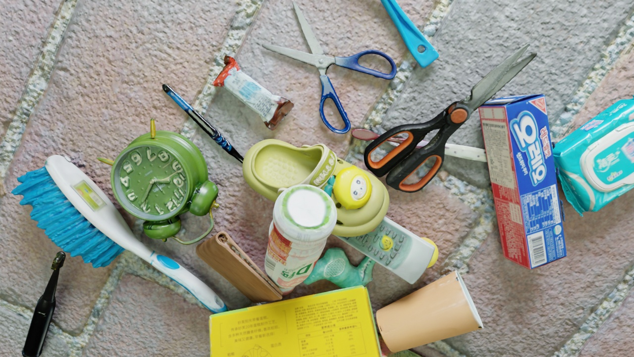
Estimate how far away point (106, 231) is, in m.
0.579
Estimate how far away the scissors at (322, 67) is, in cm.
56.3
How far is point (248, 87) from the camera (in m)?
0.555
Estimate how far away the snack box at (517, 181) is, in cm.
55.2
